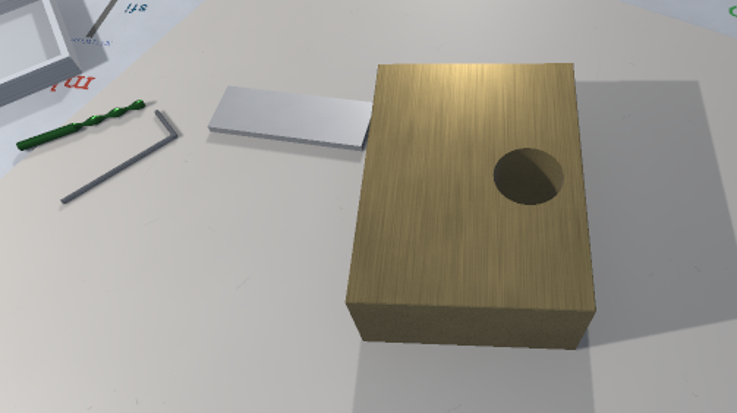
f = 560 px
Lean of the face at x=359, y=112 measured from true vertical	90°
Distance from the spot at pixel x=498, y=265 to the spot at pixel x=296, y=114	0.178 m
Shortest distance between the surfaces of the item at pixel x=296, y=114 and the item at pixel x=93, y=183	0.020 m
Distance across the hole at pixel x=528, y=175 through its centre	0.032 m
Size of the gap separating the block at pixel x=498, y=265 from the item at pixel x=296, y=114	0.011 m
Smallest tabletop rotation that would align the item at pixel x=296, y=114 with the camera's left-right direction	15°
